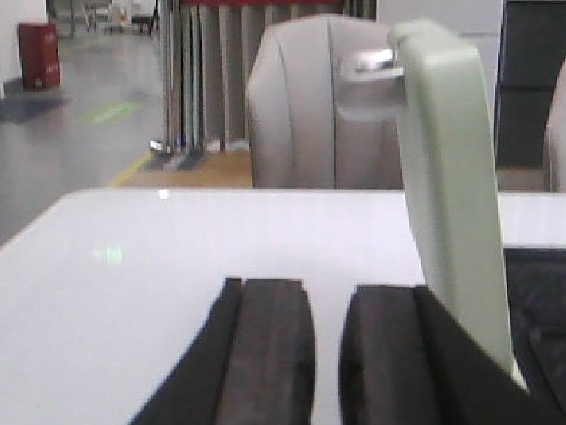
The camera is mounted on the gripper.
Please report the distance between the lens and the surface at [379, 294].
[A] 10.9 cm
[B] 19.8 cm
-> [A] 10.9 cm
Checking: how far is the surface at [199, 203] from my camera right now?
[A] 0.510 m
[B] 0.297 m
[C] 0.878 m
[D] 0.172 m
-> [C] 0.878 m
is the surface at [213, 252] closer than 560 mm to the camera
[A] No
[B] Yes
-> [A] No
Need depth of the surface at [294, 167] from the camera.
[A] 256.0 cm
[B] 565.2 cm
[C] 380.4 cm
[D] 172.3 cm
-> [D] 172.3 cm
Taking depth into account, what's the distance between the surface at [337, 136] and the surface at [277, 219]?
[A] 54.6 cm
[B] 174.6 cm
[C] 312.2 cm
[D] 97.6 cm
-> [D] 97.6 cm
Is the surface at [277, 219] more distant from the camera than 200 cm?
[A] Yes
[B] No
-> [B] No
